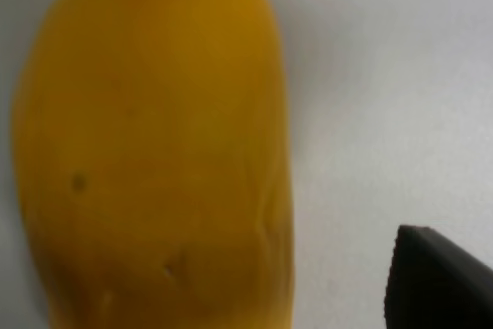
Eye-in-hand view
To point straight at the mango, the robot's hand shifts in its camera picture up.
The picture puts the mango at a depth of 113mm.
Centering the tool tip on the mango calls for a sideways translation of 9mm left.
